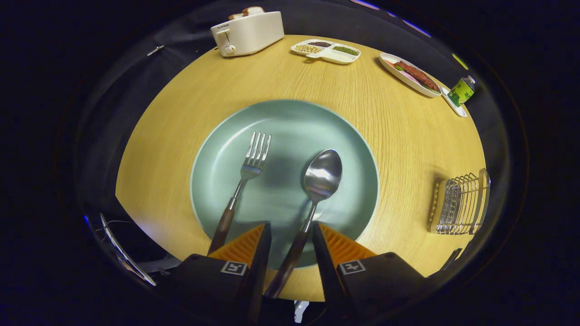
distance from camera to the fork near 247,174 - 16.0 centimetres.
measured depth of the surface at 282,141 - 17.2 centimetres.
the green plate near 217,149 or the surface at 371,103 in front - The green plate near 217,149.
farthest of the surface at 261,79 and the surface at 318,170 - The surface at 261,79.
